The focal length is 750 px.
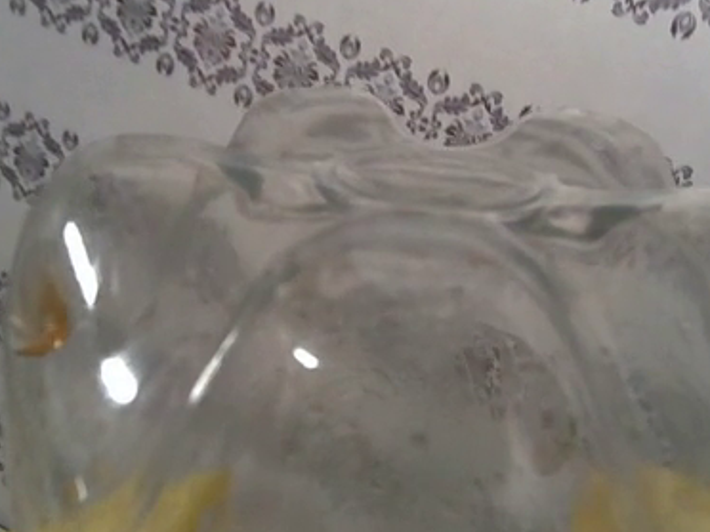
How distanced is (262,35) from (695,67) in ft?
0.862

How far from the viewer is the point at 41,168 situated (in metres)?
0.566

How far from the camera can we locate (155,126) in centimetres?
52.4

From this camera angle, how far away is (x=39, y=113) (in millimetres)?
550

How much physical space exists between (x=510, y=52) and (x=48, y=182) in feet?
1.138

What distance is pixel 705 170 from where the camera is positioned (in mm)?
416

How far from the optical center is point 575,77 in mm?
423

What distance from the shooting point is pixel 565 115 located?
0.429m

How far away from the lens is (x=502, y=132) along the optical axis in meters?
0.444

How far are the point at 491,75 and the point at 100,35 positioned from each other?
0.884 ft

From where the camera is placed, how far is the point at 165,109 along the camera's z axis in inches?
20.36

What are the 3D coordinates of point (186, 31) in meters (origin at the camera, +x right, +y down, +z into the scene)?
(-0.111, -0.155, 0.493)

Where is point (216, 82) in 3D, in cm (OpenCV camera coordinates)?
(-9.1, -12.2, 49.8)

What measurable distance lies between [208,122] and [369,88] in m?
0.116

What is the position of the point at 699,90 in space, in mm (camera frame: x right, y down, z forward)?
(193, -98, 404)

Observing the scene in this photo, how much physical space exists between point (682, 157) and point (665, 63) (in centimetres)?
5.5

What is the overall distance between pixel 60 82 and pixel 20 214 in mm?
112

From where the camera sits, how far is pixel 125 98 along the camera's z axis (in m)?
0.524
